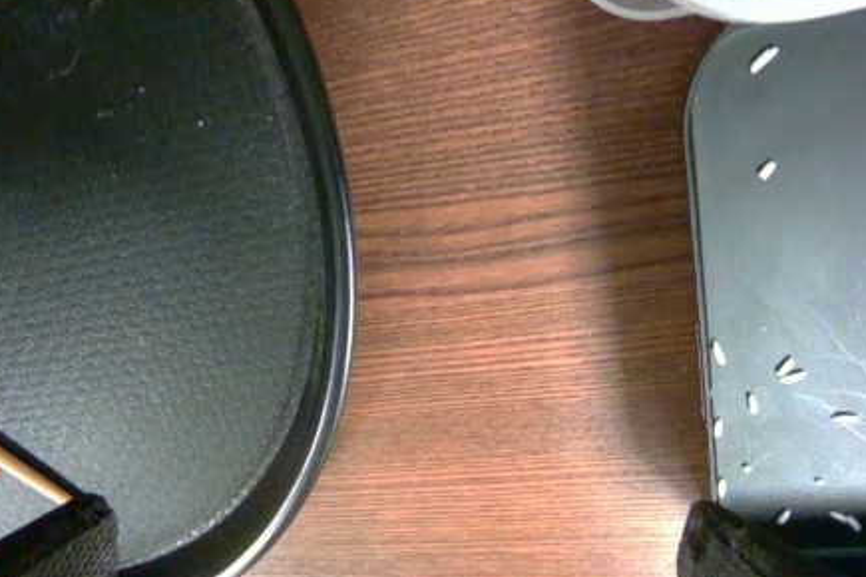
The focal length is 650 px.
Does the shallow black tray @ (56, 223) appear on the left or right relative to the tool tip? left
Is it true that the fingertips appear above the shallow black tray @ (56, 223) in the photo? no
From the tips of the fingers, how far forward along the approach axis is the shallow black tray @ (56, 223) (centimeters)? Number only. 13.3
